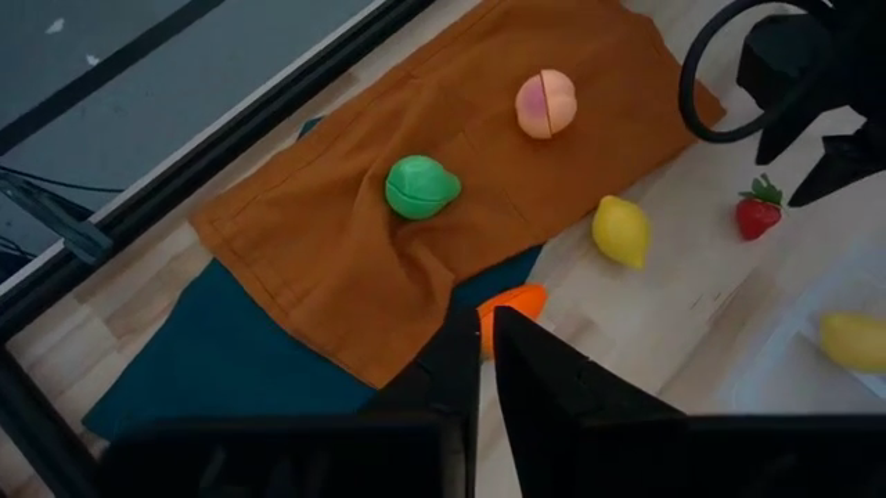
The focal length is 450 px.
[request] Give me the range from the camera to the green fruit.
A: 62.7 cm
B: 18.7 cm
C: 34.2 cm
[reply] C
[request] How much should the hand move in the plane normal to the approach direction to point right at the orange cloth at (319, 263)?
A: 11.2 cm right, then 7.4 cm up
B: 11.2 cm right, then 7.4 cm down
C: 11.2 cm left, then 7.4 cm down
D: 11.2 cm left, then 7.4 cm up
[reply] C
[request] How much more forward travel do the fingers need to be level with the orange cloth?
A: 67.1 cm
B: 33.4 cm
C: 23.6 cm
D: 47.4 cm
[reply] C
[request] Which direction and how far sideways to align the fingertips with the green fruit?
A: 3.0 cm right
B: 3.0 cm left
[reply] B
